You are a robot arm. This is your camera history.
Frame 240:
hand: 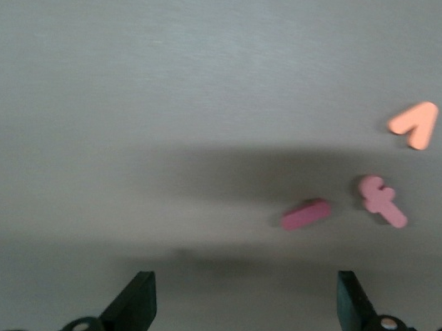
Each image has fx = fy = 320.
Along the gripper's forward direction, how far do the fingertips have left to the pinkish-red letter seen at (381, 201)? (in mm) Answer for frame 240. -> 19
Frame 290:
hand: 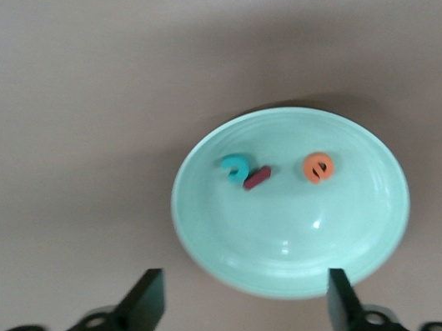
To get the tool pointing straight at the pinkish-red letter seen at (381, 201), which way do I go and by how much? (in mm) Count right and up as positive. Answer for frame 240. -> [+74, +36]
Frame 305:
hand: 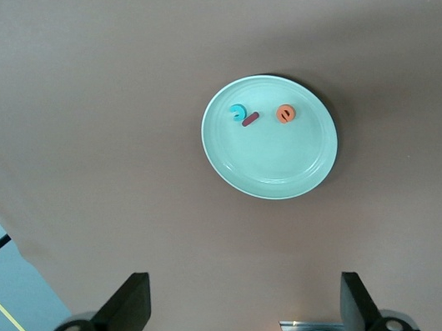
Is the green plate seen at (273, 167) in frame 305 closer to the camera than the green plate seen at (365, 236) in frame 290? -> No.
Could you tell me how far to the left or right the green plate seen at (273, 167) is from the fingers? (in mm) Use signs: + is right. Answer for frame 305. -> +19
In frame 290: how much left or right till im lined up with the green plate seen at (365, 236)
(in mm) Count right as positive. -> +101
